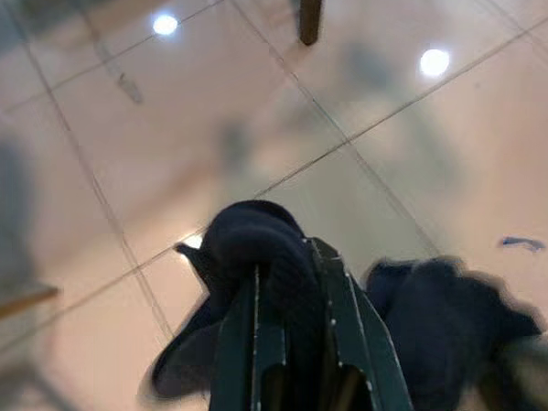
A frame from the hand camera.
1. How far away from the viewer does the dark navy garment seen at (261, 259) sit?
8.5 cm
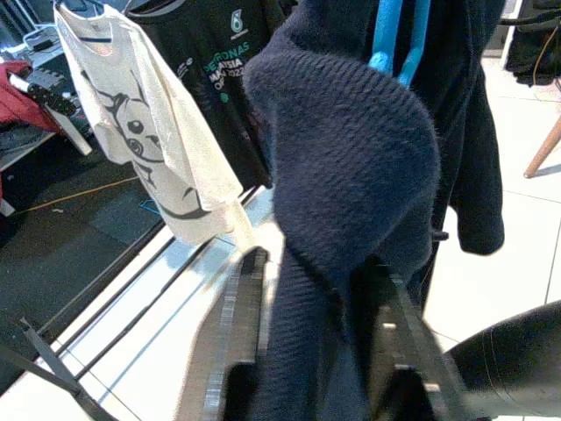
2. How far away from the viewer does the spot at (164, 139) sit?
66.1 cm
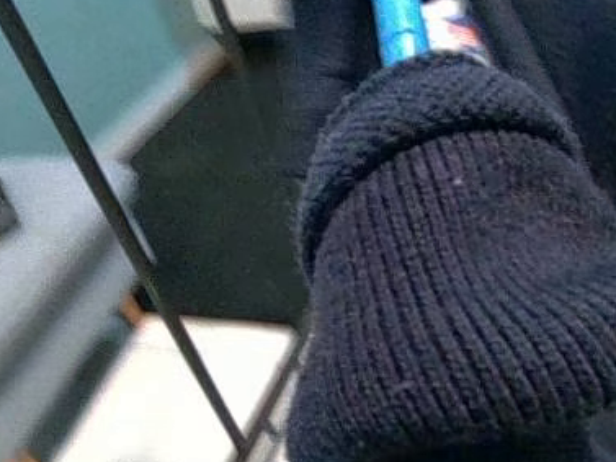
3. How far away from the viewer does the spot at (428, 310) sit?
5.6 cm
